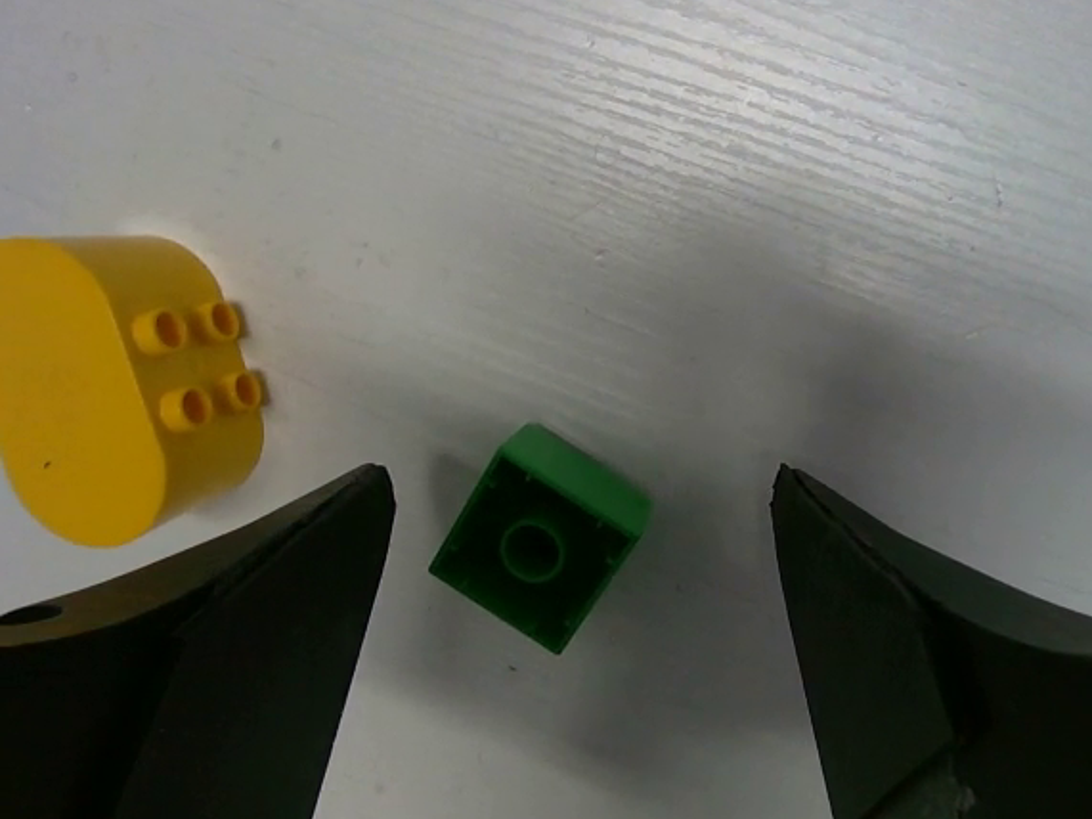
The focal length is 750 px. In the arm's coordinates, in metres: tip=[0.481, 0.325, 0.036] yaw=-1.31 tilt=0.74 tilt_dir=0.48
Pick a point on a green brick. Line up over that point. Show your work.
Green brick: at (540, 536)
Spot straight below the gripper: (580, 487)
Error right in the picture ≈ -0.008 m
Error up in the picture ≈ -0.009 m
Picture right, in the arm's axes = (cos(yaw), sin(yaw)) = (cos(-1.31), sin(-1.31)) = (0.258, -0.966)
Picture up, in the arm's axes = (-sin(yaw), cos(yaw)) = (0.966, 0.258)
Move = error right × picture right + error up × picture up = -0.008 × (0.258, -0.966) + (-0.009) × (0.966, 0.258) = (-0.011, 0.005) m
New position = tip + move = (0.481, 0.325) + (-0.011, 0.005) = (0.470, 0.330) m
Length of the move = √((-0.011)² + 0.005²) = 0.012 m
Already lined up (within 0.02 m)? 0.012 < 0.02, so yes
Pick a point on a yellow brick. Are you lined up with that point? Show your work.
Yellow brick: at (115, 383)
Spot straight below the gripper: (580, 487)
Error right in the picture ≈ -0.086 m
Error up in the picture ≈ 0.021 m
Picture right, in the arm's axes = (cos(yaw), sin(yaw)) = (cos(-1.31), sin(-1.31)) = (0.258, -0.966)
Picture up, in the arm's axes = (-sin(yaw), cos(yaw)) = (0.966, 0.258)
Move = error right × picture right + error up × picture up = -0.086 × (0.258, -0.966) + 0.021 × (0.966, 0.258) = (-0.002, 0.088) m
New position = tip + move = (0.481, 0.325) + (-0.002, 0.088) = (0.479, 0.413) m
Length of the move = √((-0.002)² + 0.088²) = 0.088 m
Lined up (within 0.02 m)? 0.088 ≥ 0.02, so no
